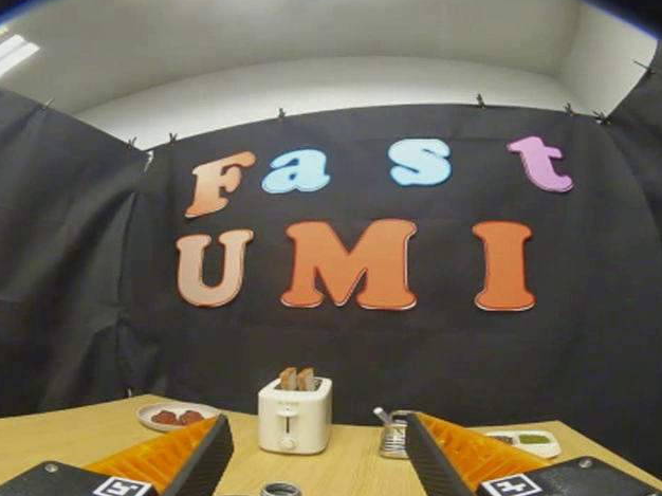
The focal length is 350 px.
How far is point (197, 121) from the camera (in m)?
1.550
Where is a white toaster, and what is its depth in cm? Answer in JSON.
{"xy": [293, 410], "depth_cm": 64.0}
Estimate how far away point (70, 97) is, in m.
1.663
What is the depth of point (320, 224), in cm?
100.4
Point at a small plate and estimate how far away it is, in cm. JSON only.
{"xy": [176, 408], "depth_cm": 90.1}
